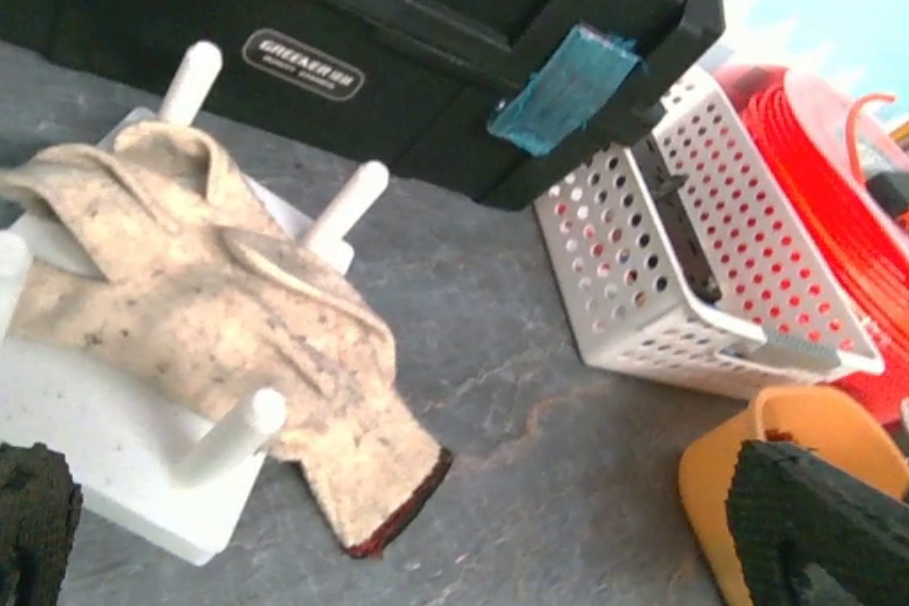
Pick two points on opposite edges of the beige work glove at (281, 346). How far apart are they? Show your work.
Actual size ~ 21.1 cm
Edges: (13, 170), (448, 456)
Size in pixels = sqrt((448 - 13)**2 + (456 - 170)**2) = 521 px
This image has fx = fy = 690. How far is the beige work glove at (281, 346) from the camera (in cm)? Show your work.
Distance from the camera = focal length * actual size / size in pixels = 690 * 21.1 / 521 = 27.9 cm
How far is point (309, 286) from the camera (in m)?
0.29
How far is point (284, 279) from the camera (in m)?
0.28
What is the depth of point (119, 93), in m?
0.33
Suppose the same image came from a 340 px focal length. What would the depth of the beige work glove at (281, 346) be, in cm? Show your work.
Distance from the camera = focal length * actual size / size in pixels = 340 * 21.1 / 521 = 13.8 cm
